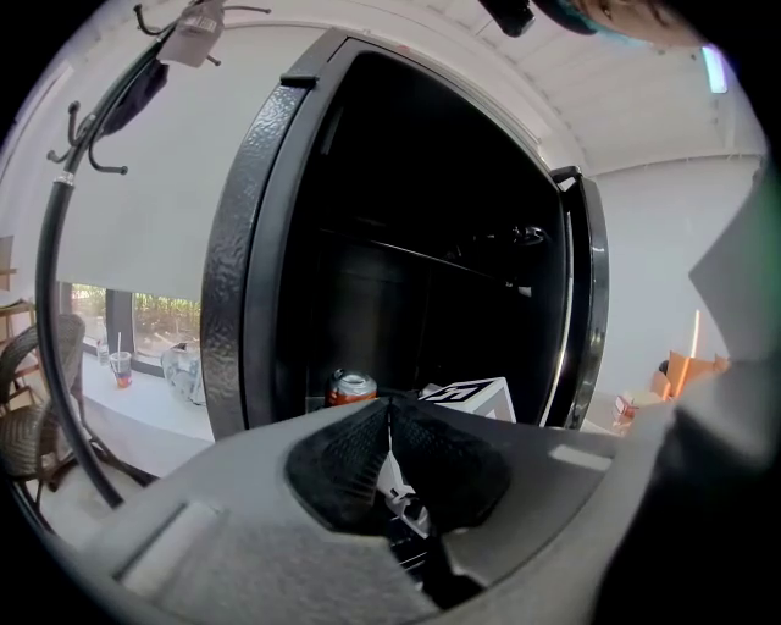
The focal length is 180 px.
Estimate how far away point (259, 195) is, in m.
0.064
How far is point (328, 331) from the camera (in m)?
0.378
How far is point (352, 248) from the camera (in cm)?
38.4
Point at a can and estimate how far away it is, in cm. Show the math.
Pixel: (350, 387)
Endpoints: (328, 387), (376, 387)
Size in the image = 376 - 328 = 48 px
Physical size: about 5.7 cm
Depth = focal length * physical size / size in the image = 180 * 5.7 / 48 = 21.4 cm
